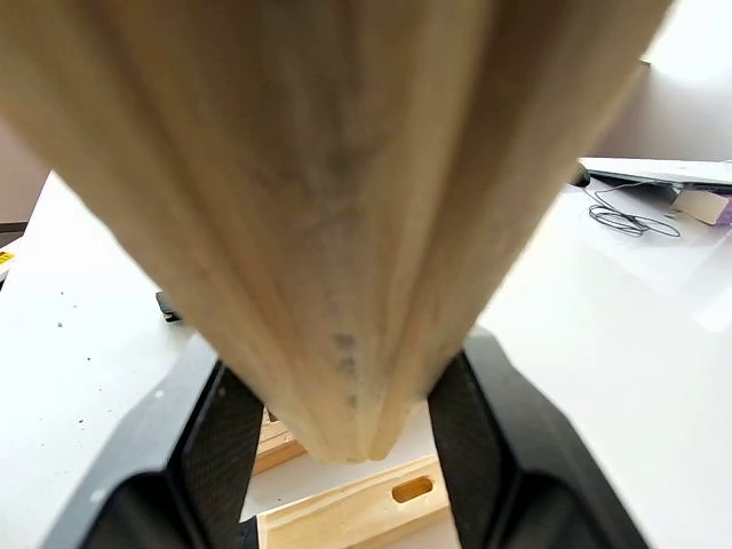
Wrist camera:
Query: At what distance from the camera does the surface at <408, 471> appear? Round it. Tell me briefly.
Result: The scene depth at the surface at <408, 471> is 23 cm.
Query: Give me the range from the camera to the surface at <595, 329>. Round it. Tell me briefly.
Result: The scene depth at the surface at <595, 329> is 41 cm.
Query: From this vantage point, how far off is the surface at <231, 503>? Round it. Answer in a sentence.
Result: The surface at <231, 503> appears at a camera distance of 7 cm.
